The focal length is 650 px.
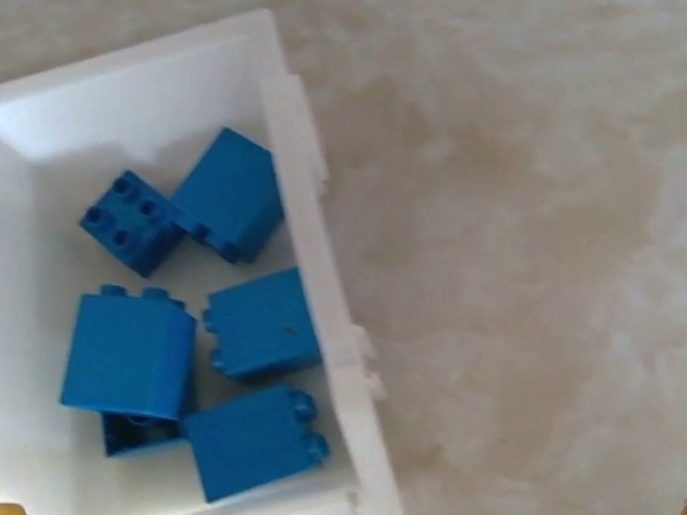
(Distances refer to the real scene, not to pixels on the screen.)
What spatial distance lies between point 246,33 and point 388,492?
0.520 ft

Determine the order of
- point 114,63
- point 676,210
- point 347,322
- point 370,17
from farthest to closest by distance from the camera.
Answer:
1. point 370,17
2. point 676,210
3. point 114,63
4. point 347,322

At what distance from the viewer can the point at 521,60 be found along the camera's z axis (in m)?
0.297

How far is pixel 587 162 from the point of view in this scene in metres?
0.277

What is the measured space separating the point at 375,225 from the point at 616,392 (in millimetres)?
118

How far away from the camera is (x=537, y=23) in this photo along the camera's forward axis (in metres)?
0.301

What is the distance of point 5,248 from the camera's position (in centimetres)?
22.5

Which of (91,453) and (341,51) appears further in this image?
(341,51)

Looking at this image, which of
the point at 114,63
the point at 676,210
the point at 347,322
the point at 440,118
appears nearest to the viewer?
the point at 347,322

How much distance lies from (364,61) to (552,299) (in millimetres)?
140

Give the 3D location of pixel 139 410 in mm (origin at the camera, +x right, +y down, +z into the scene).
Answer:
(-66, 50, 208)

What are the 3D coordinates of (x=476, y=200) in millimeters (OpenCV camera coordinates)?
(57, -24, 278)

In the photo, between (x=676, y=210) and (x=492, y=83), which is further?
(x=492, y=83)

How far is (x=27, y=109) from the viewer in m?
0.230

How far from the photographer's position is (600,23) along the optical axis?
0.297 metres

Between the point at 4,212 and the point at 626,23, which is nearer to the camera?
the point at 4,212

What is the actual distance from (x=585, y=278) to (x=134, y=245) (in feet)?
0.600

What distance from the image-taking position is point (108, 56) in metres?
0.228

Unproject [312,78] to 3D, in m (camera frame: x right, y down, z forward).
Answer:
(-0.014, -0.083, 0.309)

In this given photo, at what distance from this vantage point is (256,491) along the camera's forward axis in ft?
0.747

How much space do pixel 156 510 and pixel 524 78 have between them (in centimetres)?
24.1

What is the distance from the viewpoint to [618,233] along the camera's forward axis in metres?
0.265

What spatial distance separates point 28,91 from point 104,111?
26 millimetres
